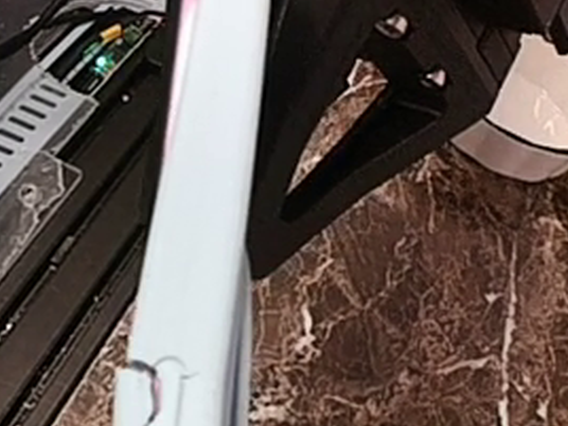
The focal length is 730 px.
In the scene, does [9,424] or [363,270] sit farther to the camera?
[363,270]

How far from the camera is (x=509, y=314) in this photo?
0.399 m

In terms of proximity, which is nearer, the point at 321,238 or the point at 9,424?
the point at 9,424

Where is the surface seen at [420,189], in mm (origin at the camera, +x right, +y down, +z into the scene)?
(84, -14, 440)

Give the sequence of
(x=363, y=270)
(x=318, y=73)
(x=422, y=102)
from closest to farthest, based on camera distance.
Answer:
(x=318, y=73), (x=422, y=102), (x=363, y=270)

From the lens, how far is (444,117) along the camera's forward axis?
0.560ft

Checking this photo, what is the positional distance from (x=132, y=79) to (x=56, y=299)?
6.40 inches

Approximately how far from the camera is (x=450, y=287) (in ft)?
1.309

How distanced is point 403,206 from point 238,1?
32.9 centimetres

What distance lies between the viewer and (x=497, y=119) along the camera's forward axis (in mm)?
489

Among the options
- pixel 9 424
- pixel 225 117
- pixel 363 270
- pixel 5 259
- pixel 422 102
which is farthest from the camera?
pixel 363 270

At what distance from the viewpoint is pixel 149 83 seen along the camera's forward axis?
435mm

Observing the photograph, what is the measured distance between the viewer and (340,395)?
341 mm

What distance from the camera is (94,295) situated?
342 millimetres

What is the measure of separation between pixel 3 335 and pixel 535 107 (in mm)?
384

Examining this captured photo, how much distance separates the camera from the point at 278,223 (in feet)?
0.529

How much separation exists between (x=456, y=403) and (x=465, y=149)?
177mm

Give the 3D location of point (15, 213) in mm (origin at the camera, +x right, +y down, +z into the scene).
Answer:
(-136, 0, 352)

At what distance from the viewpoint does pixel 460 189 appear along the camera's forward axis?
45.0 cm

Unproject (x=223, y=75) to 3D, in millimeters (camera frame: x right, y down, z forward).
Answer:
(-8, -19, 101)

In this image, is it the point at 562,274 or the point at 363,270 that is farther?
the point at 562,274

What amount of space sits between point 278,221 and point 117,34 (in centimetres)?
33.5

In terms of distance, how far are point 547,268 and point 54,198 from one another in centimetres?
29.3
